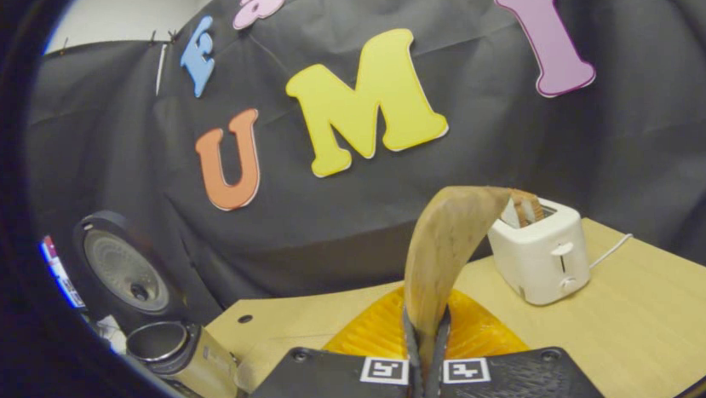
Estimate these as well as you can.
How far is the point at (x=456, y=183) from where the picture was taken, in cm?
about 55.9 centimeters
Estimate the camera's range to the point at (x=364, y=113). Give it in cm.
about 60.9 centimeters
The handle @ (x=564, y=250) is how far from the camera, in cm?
about 31.6 centimeters
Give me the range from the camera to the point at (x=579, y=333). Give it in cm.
about 25.5 centimeters
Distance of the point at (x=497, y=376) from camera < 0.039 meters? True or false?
false
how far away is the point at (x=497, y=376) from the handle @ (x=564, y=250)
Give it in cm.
about 37.0 centimeters
